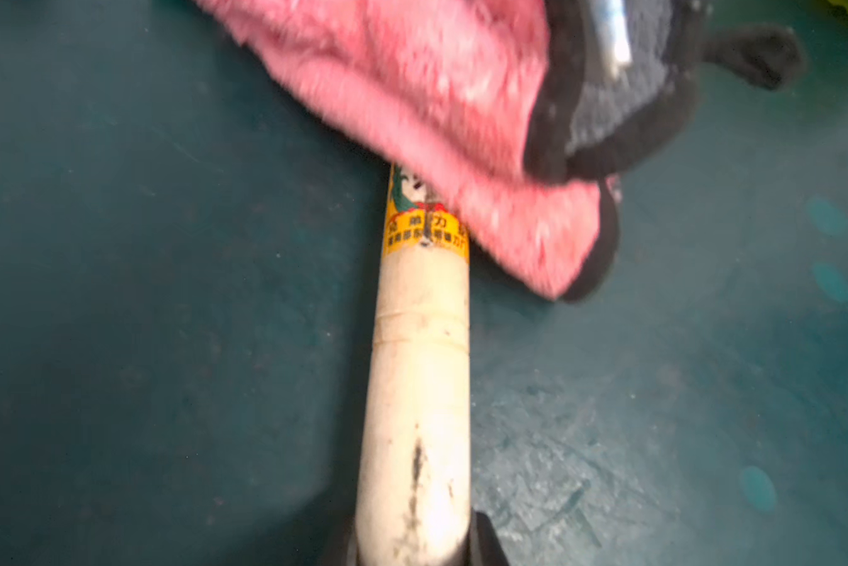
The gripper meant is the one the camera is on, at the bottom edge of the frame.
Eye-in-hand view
Right now, the pink fuzzy rag at column 415, row 62 is 4 in from the gripper tips.
